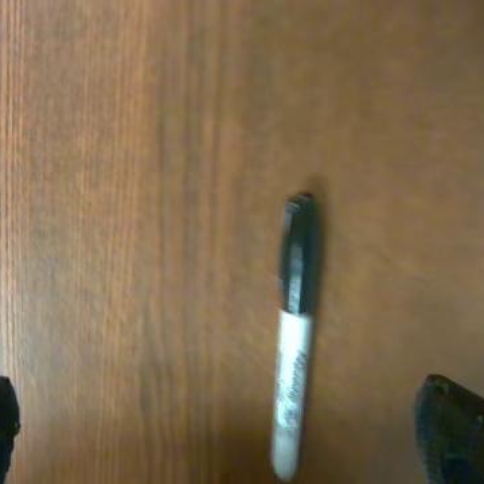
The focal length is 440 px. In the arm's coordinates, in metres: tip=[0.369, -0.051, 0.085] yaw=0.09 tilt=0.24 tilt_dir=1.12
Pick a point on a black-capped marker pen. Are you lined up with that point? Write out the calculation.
Black-capped marker pen: pixel (299, 250)
Going straight down, the gripper lands at: (192, 265)
Gap right in the image ≈ 0.044 m
Gap up in the image ≈ 0.009 m
Image right, in the arm's axes = (cos(yaw), sin(yaw)) = (cos(0.09), sin(0.09)) = (0.996, 0.090)
Image up, in the arm's axes = (-sin(yaw), cos(yaw)) = (-0.090, 0.996)
Move = gap right × image right + gap up × image up = 0.044 × (0.996, 0.090) + 0.009 × (-0.090, 0.996) = (0.043, 0.013) m
Goal = tip + move = (0.369, -0.051) + (0.043, 0.013) = (0.412, -0.038) m
Distance to move = √(0.043² + 0.013²) = 0.045 m
Lined up (within 0.02 m)? 0.045 ≥ 0.02, so no
